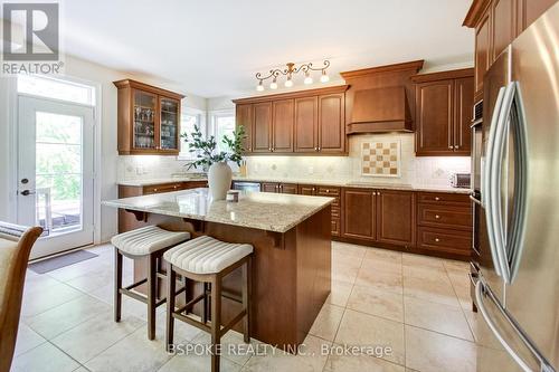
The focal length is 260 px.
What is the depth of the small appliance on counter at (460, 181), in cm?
355.1
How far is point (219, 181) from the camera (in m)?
2.41
